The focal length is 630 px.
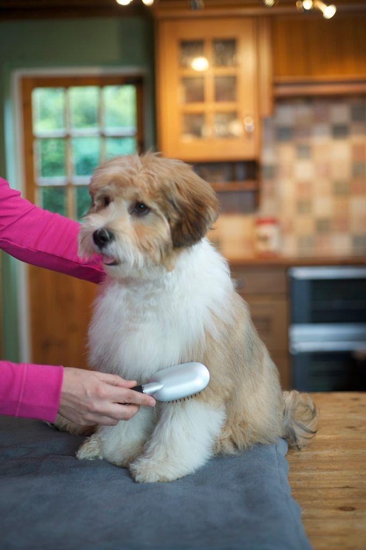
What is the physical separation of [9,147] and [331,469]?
3.85m

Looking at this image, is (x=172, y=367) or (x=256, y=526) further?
(x=172, y=367)

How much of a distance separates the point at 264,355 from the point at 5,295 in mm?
3424

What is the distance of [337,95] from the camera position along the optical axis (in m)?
4.42

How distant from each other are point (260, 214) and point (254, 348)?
3210mm

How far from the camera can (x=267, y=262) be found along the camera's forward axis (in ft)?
12.8

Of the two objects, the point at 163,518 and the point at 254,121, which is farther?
the point at 254,121

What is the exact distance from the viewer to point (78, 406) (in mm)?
1212

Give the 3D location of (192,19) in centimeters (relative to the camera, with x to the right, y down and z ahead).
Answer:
(6, -166, 408)

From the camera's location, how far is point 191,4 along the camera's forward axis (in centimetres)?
233

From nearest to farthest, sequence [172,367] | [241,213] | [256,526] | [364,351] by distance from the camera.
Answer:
[256,526]
[172,367]
[364,351]
[241,213]

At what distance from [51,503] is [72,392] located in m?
0.20

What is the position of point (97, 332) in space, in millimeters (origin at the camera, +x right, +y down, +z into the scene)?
(-189, 126, 1392)

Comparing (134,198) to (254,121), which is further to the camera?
(254,121)

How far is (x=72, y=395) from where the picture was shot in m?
1.20

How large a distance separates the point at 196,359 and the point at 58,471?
14.2 inches

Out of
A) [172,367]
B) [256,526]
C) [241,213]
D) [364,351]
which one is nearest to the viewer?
[256,526]

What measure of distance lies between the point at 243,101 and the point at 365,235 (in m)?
1.36

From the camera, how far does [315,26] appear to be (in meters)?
4.23

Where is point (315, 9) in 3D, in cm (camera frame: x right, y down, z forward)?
(87, -175, 415)

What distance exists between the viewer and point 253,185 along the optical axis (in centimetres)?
435

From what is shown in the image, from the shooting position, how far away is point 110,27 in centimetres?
452

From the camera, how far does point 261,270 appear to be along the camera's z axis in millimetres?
3938
